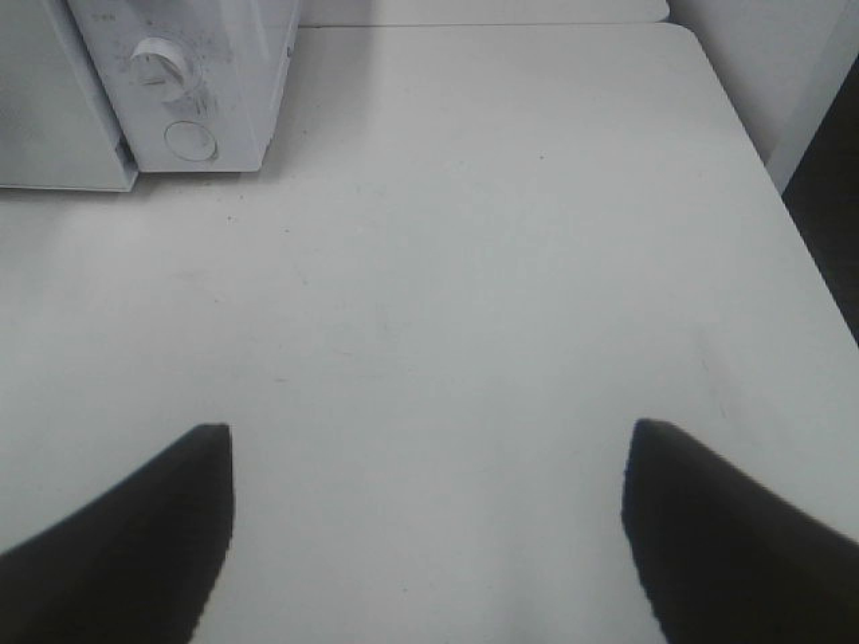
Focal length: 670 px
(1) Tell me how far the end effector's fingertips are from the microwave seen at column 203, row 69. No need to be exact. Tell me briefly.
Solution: I'd put it at 405 millimetres.
